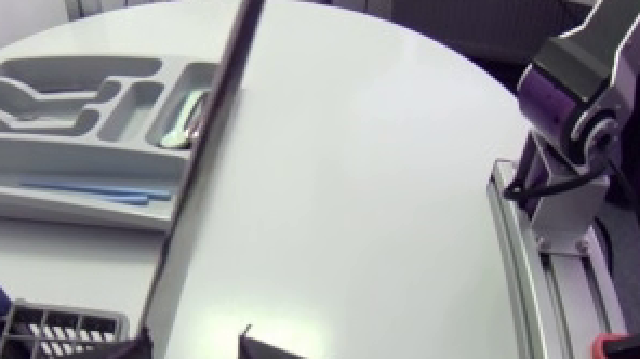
pixel (264, 256) distance from lens (mm): 396
pixel (457, 154) vs pixel (65, 208) depth delta (mm): 148
direct distance pixel (457, 154)–pixel (388, 182) (mm): 98
estimated 3D distance, pixel (65, 208) to pixel (625, 277) (mm): 1557
pixel (625, 277) depth value (mm): 1323
estimated depth of pixel (429, 293) (mm): 376
